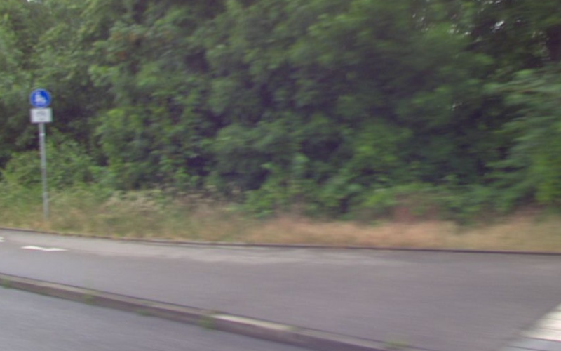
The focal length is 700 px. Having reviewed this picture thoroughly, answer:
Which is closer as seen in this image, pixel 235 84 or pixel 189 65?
pixel 235 84

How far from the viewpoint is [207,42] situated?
1451 centimetres

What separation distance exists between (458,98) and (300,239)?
4513mm

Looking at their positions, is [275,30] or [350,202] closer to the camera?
[350,202]

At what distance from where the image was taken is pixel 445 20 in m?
13.4

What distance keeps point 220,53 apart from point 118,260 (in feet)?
16.9

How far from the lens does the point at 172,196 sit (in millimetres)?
13687

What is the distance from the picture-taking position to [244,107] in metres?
13.7

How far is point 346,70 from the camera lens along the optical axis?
12.6m

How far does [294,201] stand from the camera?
12535 mm

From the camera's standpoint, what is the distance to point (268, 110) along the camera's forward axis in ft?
45.1

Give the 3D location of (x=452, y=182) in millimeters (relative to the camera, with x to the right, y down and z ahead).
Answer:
(3439, 136, 14277)

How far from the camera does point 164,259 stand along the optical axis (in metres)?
10.3

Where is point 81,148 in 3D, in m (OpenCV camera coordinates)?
(-5.65, -0.75, 19.57)

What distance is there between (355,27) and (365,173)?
2.55 m

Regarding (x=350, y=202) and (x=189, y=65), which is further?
(x=189, y=65)

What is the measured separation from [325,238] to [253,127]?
3.95 m

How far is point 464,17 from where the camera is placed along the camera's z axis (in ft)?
49.3

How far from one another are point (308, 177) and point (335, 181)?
0.95 m

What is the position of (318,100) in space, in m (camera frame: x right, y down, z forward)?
(0.69, -1.35, 13.00)

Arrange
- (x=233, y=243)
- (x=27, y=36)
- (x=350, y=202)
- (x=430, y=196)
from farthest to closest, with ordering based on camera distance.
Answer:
(x=27, y=36) > (x=350, y=202) > (x=430, y=196) > (x=233, y=243)

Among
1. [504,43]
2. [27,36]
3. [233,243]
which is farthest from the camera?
[27,36]

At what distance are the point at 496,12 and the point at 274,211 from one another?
273 inches
